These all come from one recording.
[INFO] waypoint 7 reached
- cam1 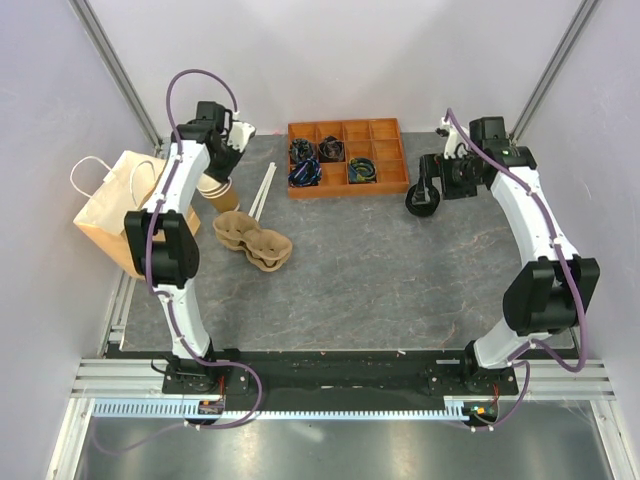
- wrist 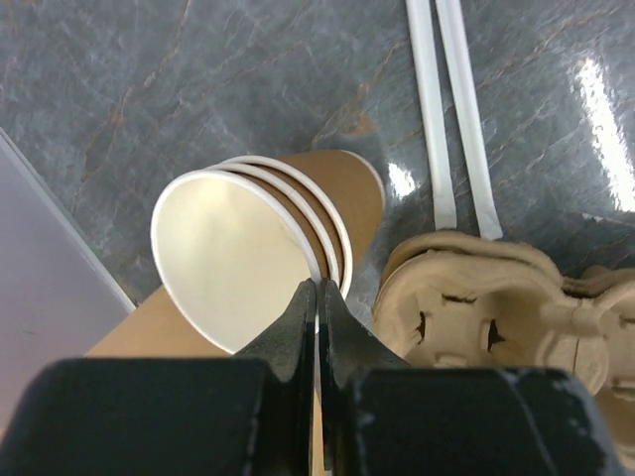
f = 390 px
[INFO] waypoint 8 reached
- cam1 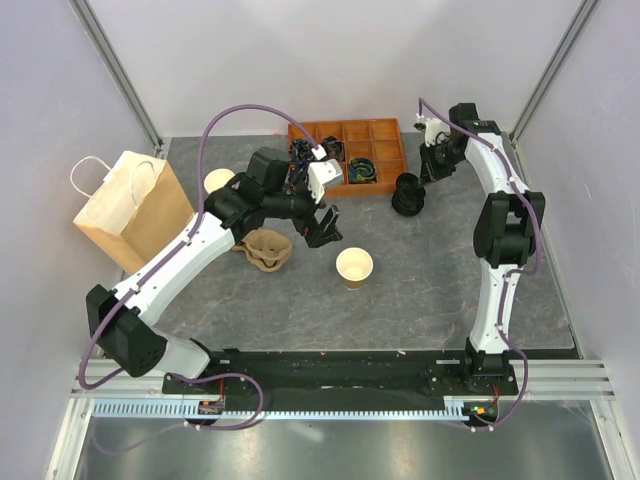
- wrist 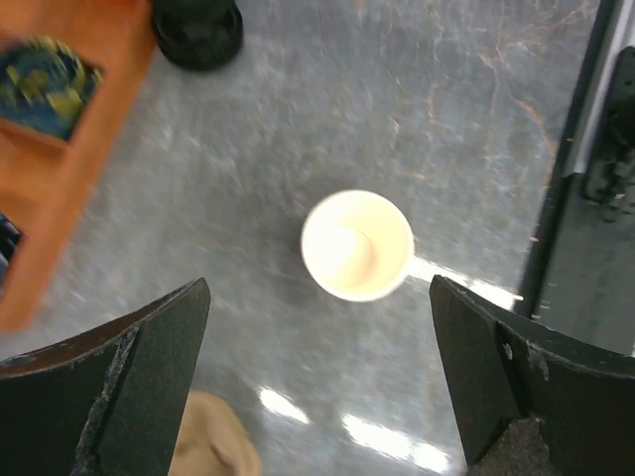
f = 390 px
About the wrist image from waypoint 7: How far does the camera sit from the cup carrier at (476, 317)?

0.255 metres

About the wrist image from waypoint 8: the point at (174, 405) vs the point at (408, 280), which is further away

the point at (408, 280)

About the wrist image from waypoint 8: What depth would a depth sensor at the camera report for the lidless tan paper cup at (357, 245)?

0.398 metres

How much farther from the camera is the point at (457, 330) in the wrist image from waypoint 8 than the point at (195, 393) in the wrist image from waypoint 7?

0.088 metres

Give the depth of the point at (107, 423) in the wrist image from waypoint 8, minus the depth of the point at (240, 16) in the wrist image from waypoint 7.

-0.159 metres

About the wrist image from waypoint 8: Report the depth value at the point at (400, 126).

0.427 metres

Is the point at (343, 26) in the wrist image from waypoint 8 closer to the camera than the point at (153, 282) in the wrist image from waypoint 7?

no

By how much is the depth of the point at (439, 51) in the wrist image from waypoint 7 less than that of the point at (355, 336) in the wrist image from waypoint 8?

0.165 metres

